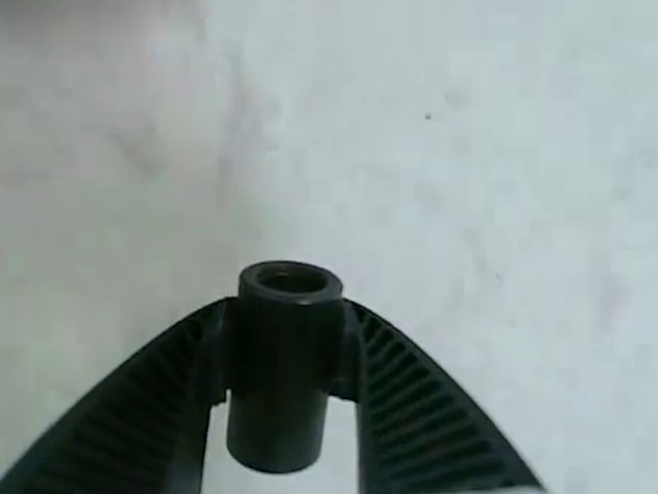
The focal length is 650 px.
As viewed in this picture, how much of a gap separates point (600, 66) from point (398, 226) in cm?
6.0

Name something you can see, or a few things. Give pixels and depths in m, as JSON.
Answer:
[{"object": "black sleeve", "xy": [286, 366], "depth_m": 0.116}]

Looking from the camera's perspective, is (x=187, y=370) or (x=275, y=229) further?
(x=275, y=229)

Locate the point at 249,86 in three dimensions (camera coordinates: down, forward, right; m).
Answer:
(-0.038, 0.156, -0.019)

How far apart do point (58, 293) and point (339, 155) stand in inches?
3.01

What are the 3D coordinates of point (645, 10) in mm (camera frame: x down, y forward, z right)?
(-55, 155, 74)

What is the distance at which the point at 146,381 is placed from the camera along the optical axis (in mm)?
103

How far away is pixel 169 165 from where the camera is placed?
0.157 meters

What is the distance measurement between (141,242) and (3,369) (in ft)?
0.152

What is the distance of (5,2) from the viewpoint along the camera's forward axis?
0.153m

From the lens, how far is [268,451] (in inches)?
4.84

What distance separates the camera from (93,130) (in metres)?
0.156

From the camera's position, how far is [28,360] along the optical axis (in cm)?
16.0

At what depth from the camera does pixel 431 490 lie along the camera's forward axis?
85mm

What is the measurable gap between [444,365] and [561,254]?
38 mm

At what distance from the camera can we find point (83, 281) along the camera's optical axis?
159 mm

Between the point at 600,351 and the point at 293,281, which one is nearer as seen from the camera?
the point at 293,281

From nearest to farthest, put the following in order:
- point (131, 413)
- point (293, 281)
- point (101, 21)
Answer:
point (131, 413) → point (293, 281) → point (101, 21)
